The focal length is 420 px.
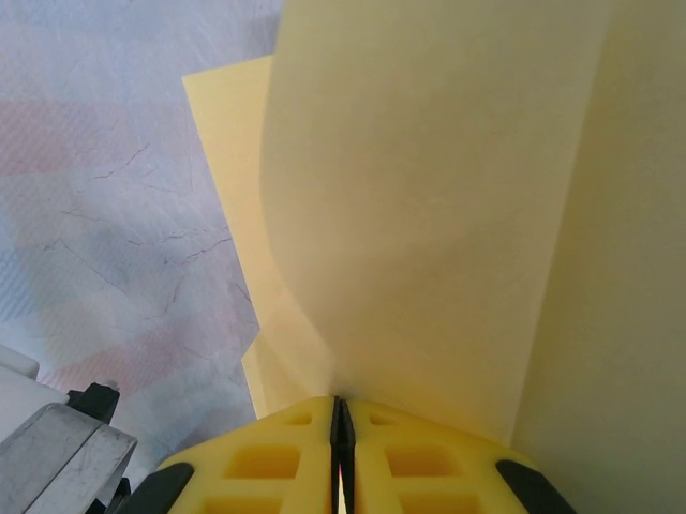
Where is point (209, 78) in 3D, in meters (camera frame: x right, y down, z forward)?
(-0.028, -0.039, 0.091)

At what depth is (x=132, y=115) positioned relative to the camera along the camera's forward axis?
116 mm

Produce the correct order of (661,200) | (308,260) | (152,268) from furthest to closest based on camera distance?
(152,268) > (308,260) > (661,200)

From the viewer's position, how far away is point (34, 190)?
18.7 centimetres

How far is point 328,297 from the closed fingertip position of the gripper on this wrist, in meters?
0.028

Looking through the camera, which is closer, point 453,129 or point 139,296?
point 453,129

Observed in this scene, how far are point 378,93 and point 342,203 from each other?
0.067ft

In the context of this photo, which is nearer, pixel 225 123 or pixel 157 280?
pixel 225 123

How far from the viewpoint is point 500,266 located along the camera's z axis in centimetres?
6.2

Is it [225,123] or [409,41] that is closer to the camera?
[409,41]

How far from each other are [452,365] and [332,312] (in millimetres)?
27

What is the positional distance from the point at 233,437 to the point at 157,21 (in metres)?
0.093

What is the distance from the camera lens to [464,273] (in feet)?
0.216

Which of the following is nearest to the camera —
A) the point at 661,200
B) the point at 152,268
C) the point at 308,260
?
the point at 661,200

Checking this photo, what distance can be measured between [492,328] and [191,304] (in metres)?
0.089

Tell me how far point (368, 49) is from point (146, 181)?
0.082m

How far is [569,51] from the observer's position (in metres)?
0.049

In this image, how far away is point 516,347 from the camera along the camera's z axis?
6.4 centimetres

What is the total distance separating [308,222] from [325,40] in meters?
0.033

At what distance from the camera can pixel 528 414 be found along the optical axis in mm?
65

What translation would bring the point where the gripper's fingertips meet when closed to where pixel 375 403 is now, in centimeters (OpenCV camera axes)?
(0.6, -0.6, -0.8)

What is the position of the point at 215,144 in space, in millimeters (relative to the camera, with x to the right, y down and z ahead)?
(-28, -26, 95)

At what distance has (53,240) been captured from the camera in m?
0.190

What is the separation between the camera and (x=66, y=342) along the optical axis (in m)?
0.223

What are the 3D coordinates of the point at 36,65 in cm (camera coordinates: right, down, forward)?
(-10.6, -6.8, 14.8)

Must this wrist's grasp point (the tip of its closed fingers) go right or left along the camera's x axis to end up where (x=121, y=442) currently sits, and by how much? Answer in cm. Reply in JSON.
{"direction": "left", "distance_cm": 5.5}

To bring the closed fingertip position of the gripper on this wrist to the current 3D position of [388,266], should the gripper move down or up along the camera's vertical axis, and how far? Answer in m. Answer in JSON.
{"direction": "up", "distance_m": 0.034}
